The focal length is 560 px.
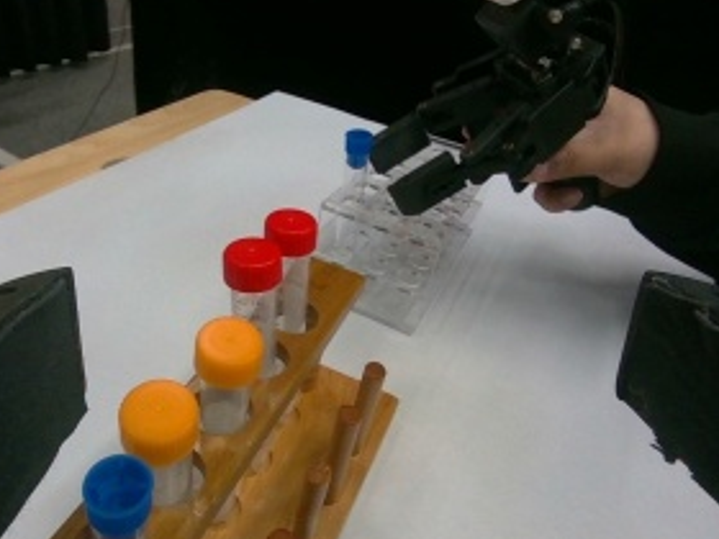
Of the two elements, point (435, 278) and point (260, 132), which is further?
point (260, 132)

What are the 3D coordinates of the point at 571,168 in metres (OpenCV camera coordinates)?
(0.122, -0.059, 0.339)

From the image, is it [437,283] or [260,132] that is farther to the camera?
[260,132]

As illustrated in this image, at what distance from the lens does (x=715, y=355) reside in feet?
0.243

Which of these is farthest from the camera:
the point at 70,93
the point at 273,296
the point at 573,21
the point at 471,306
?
the point at 70,93

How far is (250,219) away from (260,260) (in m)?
0.274

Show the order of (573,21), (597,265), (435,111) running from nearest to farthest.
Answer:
(573,21) → (435,111) → (597,265)

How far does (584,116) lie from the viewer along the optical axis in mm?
314

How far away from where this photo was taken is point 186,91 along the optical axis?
155.7 centimetres

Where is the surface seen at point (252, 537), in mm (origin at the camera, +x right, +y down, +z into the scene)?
(-45, 113, 231)

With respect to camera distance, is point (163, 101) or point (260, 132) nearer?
point (260, 132)

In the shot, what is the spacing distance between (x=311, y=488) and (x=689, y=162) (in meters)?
0.285

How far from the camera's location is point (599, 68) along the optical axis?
30.4cm

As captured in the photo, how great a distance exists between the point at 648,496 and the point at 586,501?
37mm

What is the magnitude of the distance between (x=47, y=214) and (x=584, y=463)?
405 mm

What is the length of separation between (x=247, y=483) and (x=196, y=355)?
11.2cm

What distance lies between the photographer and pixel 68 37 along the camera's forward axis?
2.276 m

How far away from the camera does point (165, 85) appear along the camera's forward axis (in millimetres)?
1540

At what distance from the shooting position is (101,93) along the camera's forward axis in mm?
2120

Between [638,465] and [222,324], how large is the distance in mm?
263

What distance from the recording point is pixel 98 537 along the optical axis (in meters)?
0.128

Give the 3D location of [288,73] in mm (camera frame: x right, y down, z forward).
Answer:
(-171, -467, 1315)

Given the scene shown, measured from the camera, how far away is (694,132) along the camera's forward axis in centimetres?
33.8
